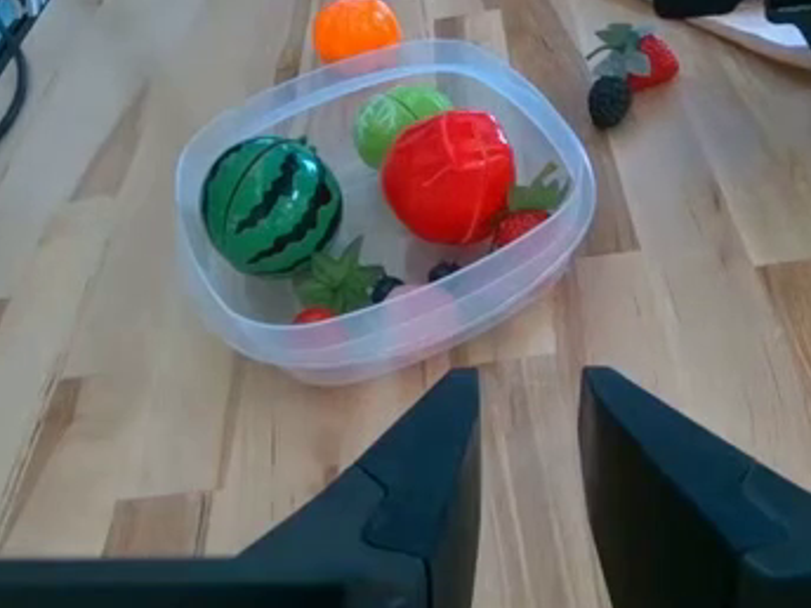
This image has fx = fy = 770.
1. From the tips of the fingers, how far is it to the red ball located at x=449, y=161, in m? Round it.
Looks like 0.21 meters.
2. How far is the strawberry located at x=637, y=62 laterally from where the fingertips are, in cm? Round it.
Estimate: 8 centimeters to the right.
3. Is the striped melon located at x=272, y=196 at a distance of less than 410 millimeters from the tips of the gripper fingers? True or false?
True.
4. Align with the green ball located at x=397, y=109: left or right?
Looks like left.
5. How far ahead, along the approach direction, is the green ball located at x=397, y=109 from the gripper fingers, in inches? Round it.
The green ball located at x=397, y=109: 10 inches.
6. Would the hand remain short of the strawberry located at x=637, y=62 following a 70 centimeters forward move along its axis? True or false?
False.
